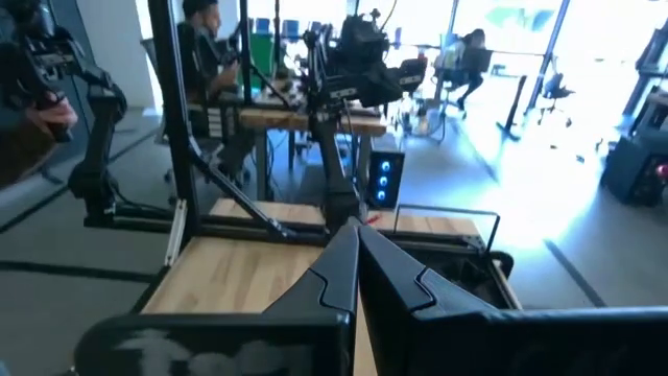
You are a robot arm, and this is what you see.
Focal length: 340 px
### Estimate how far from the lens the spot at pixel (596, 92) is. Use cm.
437.3 cm.

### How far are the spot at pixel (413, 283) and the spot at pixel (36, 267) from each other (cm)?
246.2 cm.

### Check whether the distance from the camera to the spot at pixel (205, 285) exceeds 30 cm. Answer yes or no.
Yes.

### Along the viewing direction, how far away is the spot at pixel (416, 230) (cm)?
92.0 cm.

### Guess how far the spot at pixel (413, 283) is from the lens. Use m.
0.069 m.

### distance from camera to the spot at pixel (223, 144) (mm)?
1921 mm.

